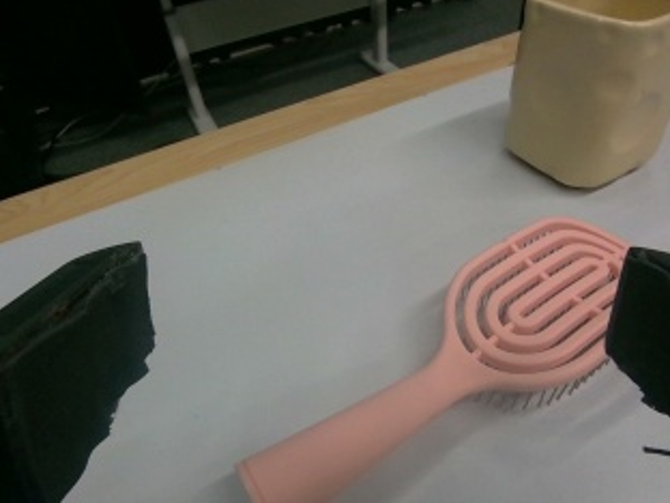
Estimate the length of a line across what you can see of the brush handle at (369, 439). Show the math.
True size ≈ 2.1 cm
Opposite edges: (352, 407), (380, 458)
Apparent size = √((380 − 352)² + (458 − 407)²) = 58 px
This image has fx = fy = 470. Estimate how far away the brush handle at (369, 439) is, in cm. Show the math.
Distance = focal length × true size / apparent size = 470 × 2.1 / 58 = 17.0 cm
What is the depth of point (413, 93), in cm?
46.7
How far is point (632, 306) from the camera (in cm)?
8.4
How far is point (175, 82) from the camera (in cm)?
184.6
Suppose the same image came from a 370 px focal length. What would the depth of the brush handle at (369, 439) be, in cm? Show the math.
Distance = focal length × true size / apparent size = 370 × 2.1 / 58 = 13.4 cm
